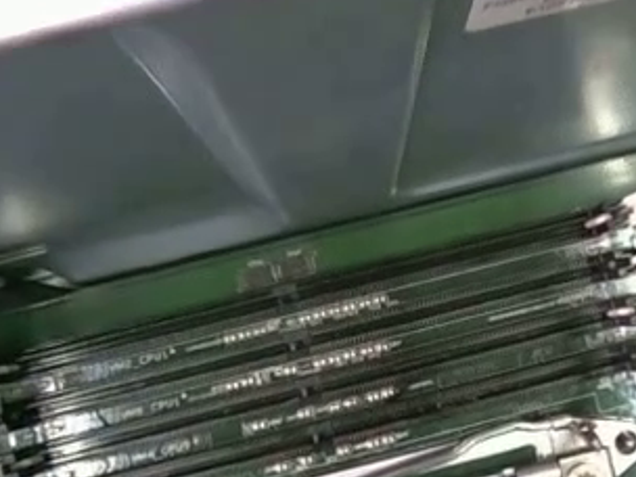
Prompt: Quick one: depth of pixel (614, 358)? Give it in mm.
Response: 177 mm

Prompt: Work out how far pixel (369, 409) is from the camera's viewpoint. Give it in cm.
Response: 18.0 cm

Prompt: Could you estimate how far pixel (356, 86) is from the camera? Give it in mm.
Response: 97 mm

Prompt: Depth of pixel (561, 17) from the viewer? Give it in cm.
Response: 8.8 cm

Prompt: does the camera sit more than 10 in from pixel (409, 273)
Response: no

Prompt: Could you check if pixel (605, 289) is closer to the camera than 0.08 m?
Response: no

